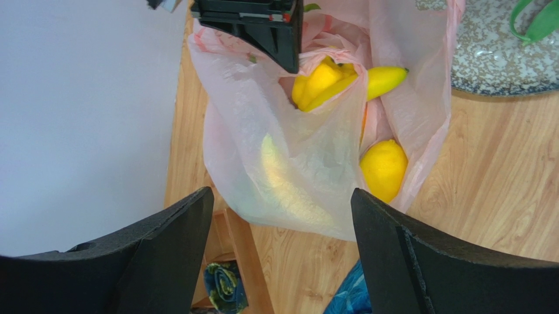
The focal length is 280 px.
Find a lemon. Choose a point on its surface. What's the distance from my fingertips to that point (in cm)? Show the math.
Where the fingertips would meet: at (282, 195), depth ≈ 14.9 cm
Lemon: at (383, 164), depth ≈ 33.4 cm
Forward = object depth - fingertip depth = 33.4 - 14.9 = 18.5 cm
Right of the fingertips ≈ 11.8 cm
Down from the fingertips ≈ -1.4 cm
Straight-line distance = √(forward² + right² + down²) = √(18.5² + 11.8² + (-1.4)²) = 22.0 cm
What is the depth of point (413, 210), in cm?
37.0
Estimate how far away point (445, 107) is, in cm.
30.3
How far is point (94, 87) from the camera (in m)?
0.50
